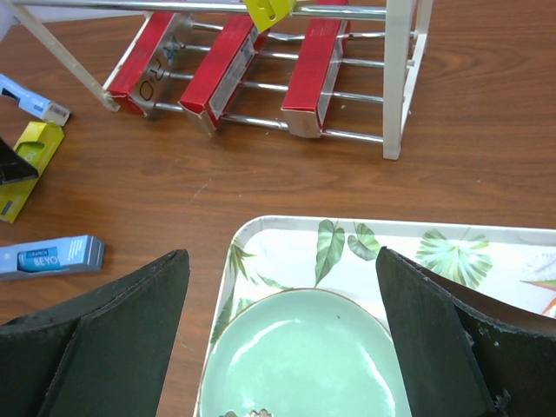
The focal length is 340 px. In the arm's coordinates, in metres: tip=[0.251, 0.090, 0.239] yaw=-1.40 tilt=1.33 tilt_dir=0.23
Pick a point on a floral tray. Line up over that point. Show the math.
Floral tray: pixel (279, 252)
Spot straight below the gripper: (331, 323)
Offset right in the picture ≈ -0.057 m
Offset up in the picture ≈ 0.081 m
Picture right, in the arm's axes = (cos(yaw), sin(yaw)) = (cos(-1.40), sin(-1.40)) = (0.170, -0.985)
Picture up, in the arm's axes = (-sin(yaw), cos(yaw)) = (0.985, 0.170)
Move = offset right · picture right + offset up · picture up = -0.057 · (0.170, -0.985) + 0.081 · (0.985, 0.170) = (0.070, 0.070) m
Target = tip + move = (0.251, 0.090) + (0.070, 0.070) = (0.321, 0.160) m
Distance to move = √(0.070² + 0.070²) = 0.099 m
Lined up before the move (within 0.02 m)? 0.099 ≥ 0.02, so no
